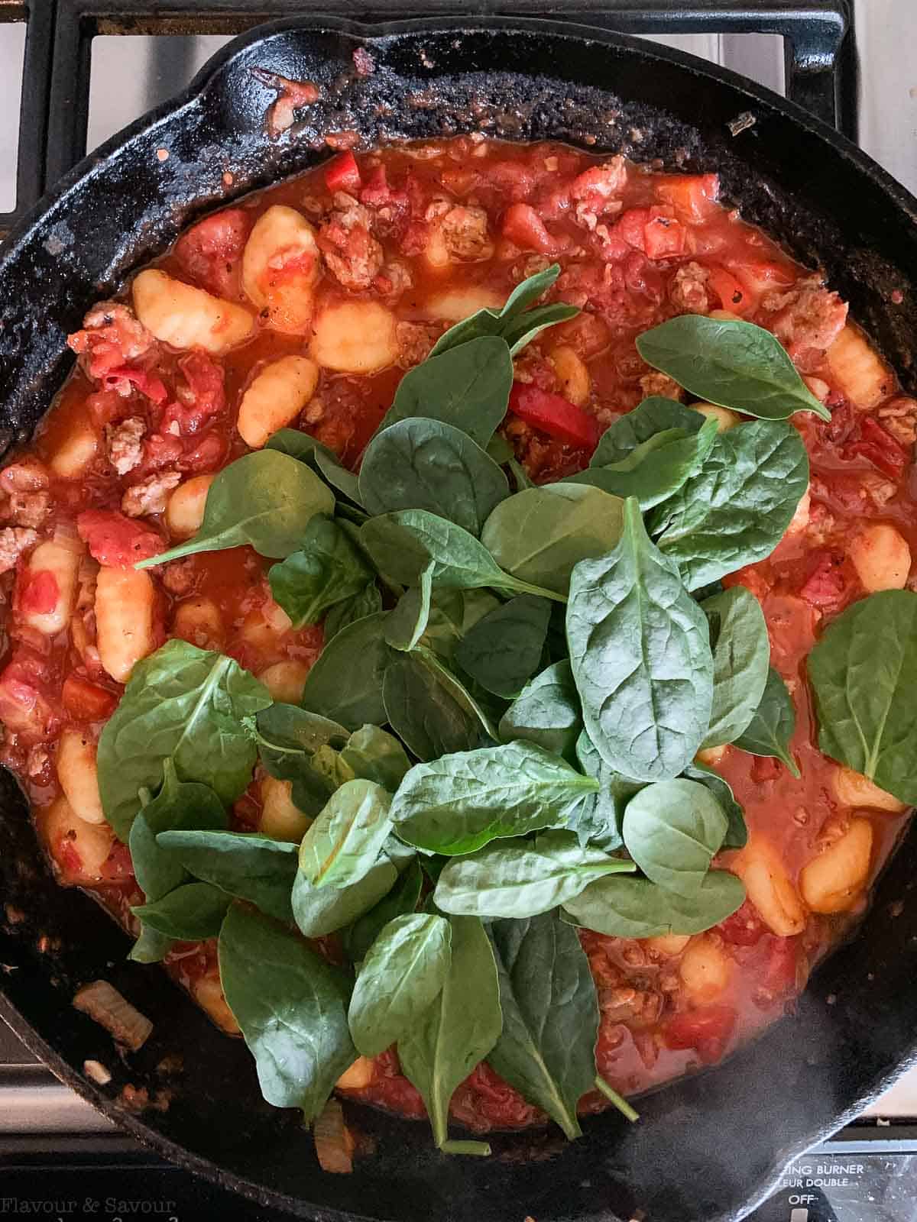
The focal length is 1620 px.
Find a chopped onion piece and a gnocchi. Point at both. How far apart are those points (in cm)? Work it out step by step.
Chopped onion piece: pixel (114, 1013), depth ≈ 42.8 cm
Gnocchi: pixel (281, 268), depth ≈ 42.8 cm
Offset across the image ≈ 20.2 cm
Depth offset = 42.8 - 42.8 = 0.0 cm
Distance = √(offset across the image² + depth offset²) = √(20.2² + 0.0²) = 20.2 cm
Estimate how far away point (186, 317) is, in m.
0.426
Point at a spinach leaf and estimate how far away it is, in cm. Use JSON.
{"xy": [639, 657], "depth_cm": 37.2}
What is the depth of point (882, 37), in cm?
46.5
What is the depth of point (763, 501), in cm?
39.7
